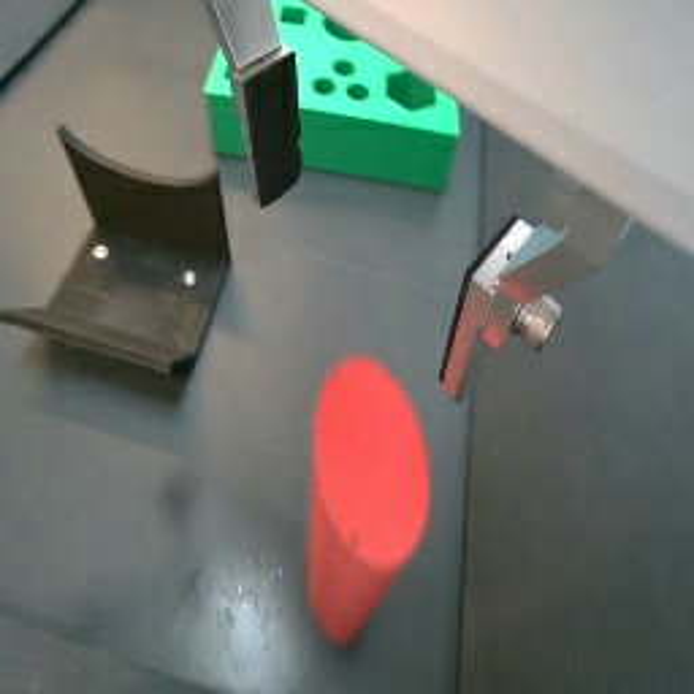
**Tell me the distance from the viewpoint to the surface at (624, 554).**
0.205 m

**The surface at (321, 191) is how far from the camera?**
0.404 m

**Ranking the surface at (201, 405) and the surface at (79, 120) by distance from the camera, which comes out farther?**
the surface at (79, 120)

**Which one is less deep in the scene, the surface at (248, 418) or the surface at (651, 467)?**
the surface at (651, 467)

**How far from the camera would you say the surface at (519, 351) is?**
0.301 m

